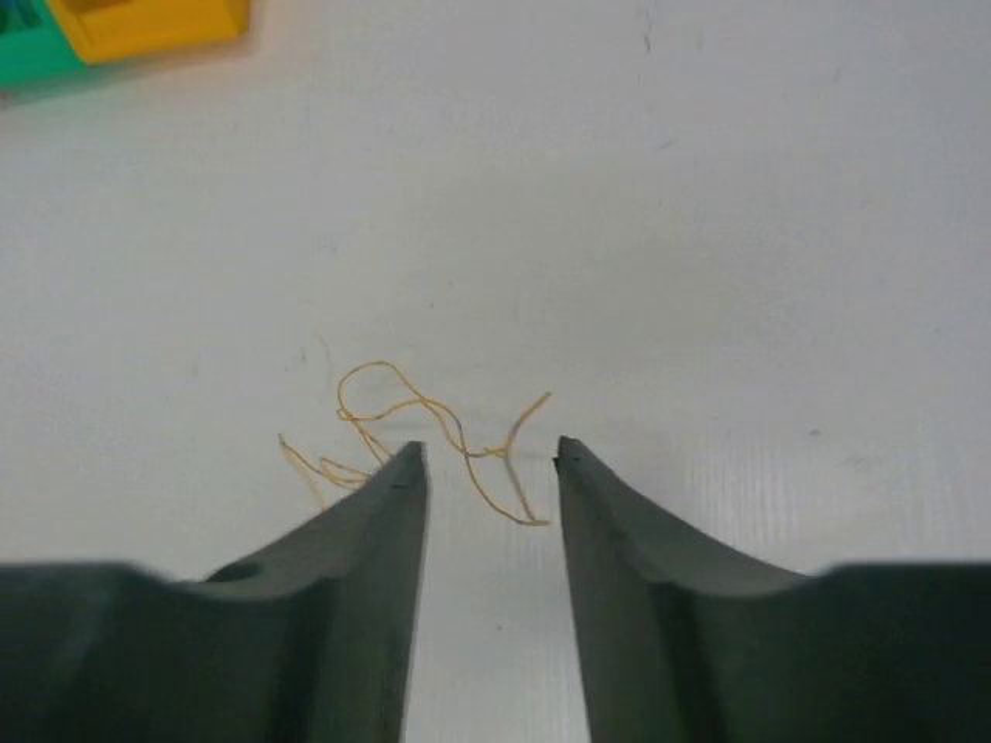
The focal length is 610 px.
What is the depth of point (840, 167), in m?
0.315
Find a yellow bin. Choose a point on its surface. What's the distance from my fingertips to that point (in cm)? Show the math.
Where the fingertips would meet: pixel (491, 451), depth ≈ 14.9 cm
Yellow bin: pixel (104, 30), depth ≈ 40.3 cm
Ahead = object depth - fingertip depth = 40.3 - 14.9 = 25.4 cm
Right of the fingertips ≈ -26.3 cm
Down from the fingertips ≈ -25.3 cm
Straight-line distance = √(ahead² + right² + down²) = √(25.4² + (-26.3)² + (-25.3)²) = 44.5 cm
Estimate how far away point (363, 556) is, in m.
0.080
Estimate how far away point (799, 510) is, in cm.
28.7
